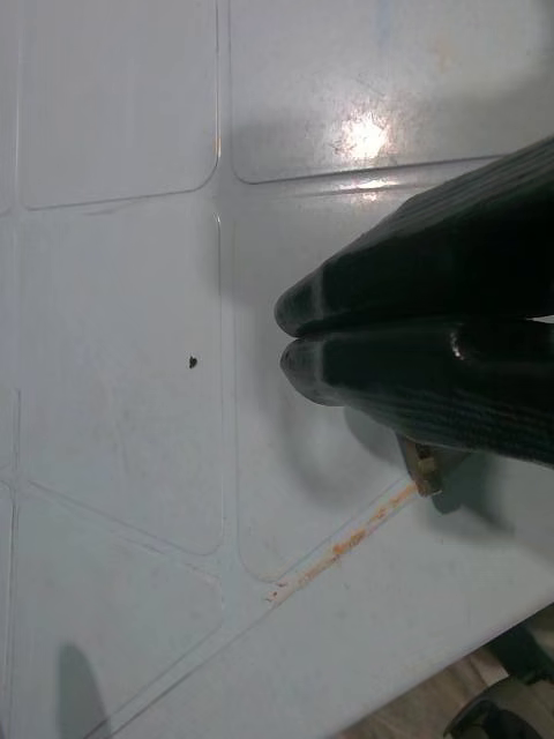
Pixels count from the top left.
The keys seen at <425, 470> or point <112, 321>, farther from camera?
Point <112, 321>.
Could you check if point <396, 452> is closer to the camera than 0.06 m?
No.
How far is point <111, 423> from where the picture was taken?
0.150 m.
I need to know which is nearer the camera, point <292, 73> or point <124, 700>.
Point <292, 73>.
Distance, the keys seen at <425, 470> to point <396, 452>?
0.009 m.
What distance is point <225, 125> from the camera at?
0.140 m.
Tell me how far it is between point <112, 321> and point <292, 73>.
0.099 m.
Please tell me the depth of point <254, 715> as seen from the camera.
0.128 m.
